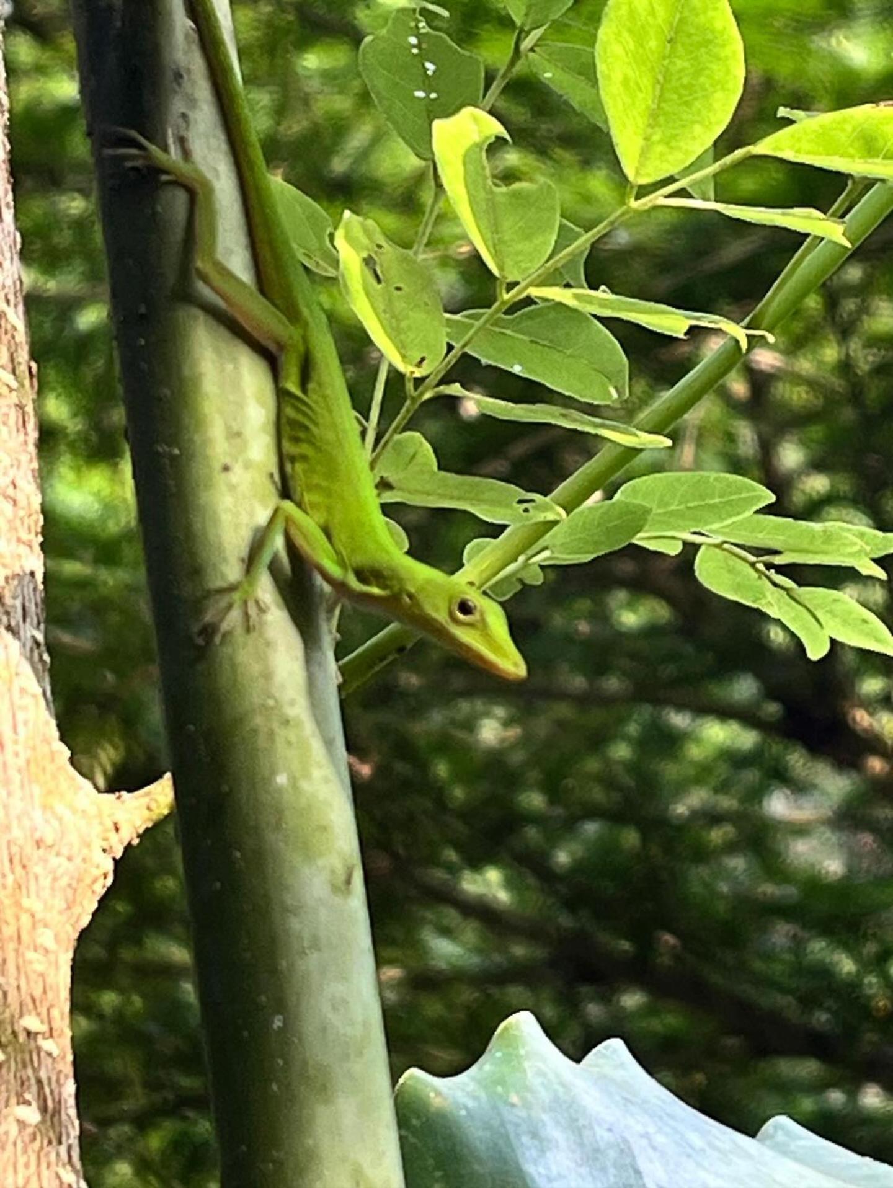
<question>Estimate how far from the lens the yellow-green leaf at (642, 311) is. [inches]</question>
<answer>10.3 inches</answer>
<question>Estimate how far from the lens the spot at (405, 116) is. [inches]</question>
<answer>12.0 inches</answer>
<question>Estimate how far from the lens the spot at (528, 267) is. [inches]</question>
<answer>10.7 inches</answer>
